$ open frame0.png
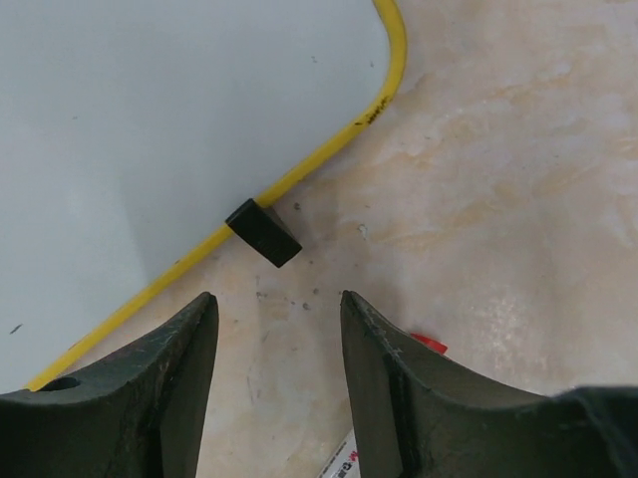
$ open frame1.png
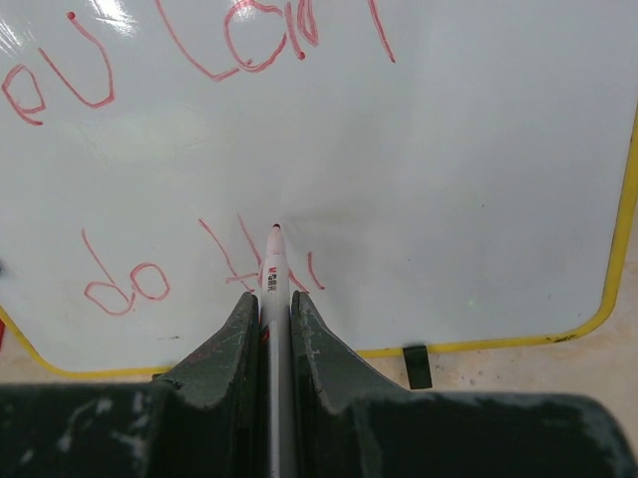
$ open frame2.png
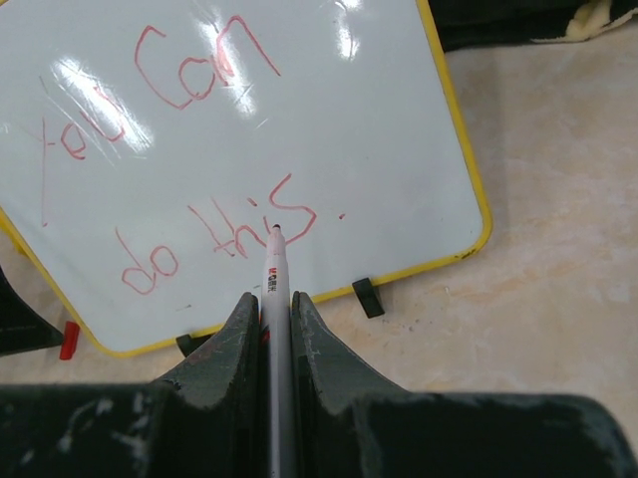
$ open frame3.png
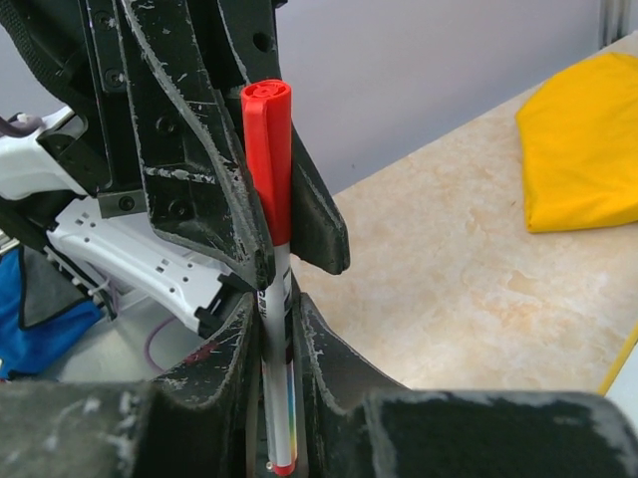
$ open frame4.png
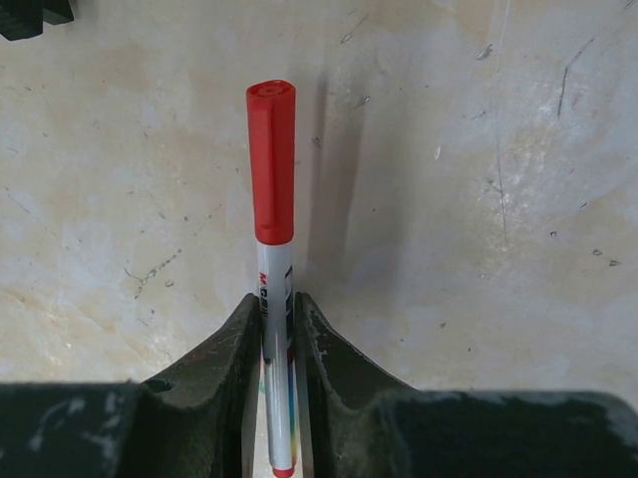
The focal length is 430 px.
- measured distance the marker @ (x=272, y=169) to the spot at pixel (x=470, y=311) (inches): 3.1
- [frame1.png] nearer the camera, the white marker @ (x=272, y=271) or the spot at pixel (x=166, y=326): white marker @ (x=272, y=271)
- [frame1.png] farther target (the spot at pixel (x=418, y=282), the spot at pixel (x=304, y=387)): spot at pixel (x=418, y=282)
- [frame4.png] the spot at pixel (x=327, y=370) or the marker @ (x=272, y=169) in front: spot at pixel (x=327, y=370)
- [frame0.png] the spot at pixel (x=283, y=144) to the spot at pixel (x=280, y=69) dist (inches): 1.0
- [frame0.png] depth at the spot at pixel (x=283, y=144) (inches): 6.0
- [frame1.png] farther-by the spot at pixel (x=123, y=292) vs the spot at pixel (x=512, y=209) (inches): 1.8
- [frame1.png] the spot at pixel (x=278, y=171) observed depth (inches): 7.7
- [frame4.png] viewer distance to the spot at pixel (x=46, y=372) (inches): 7.6
